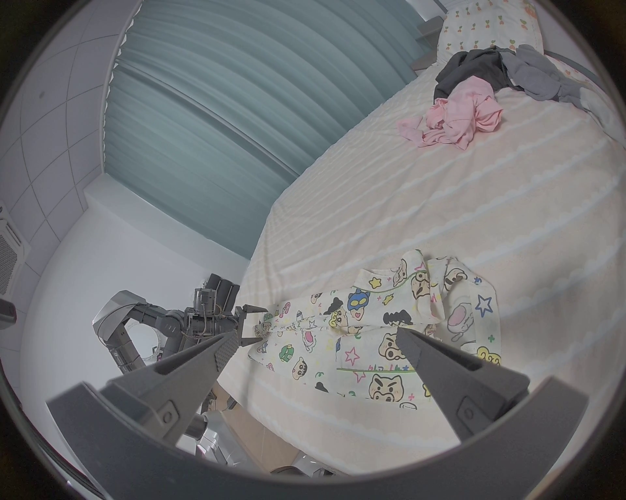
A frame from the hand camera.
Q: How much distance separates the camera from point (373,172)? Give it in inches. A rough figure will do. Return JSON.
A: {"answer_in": 20}
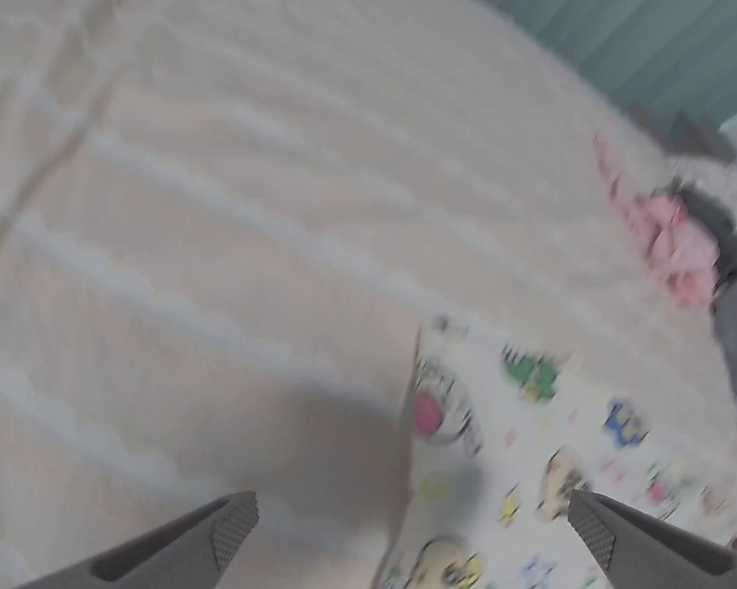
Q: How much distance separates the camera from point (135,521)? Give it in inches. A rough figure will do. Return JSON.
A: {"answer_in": 4}
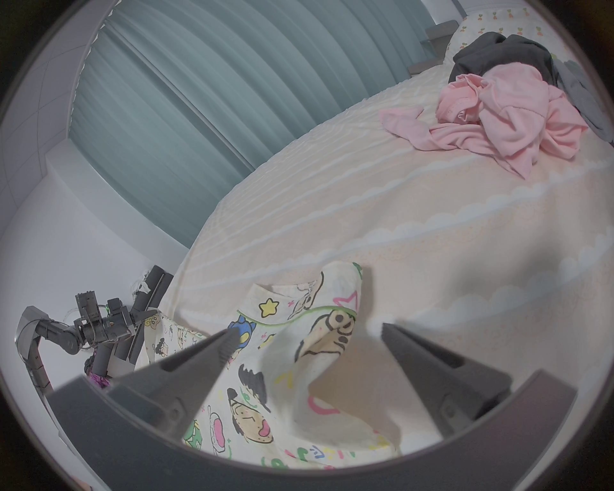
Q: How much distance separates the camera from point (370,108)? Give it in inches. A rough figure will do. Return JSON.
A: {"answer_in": 17}
